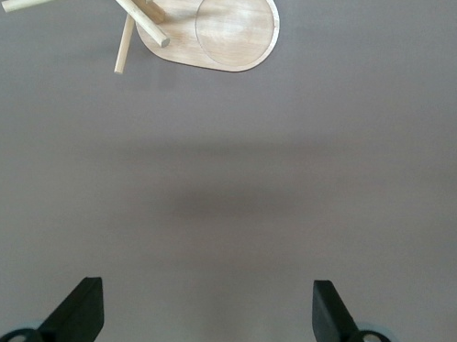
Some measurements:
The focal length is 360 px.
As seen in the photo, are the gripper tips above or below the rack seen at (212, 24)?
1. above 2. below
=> 2
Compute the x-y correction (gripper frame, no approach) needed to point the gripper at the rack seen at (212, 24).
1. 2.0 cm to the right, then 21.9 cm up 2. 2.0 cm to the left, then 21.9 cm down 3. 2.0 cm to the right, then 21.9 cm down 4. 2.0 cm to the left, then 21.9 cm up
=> 4
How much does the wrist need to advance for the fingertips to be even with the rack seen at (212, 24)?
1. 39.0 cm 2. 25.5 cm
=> 1
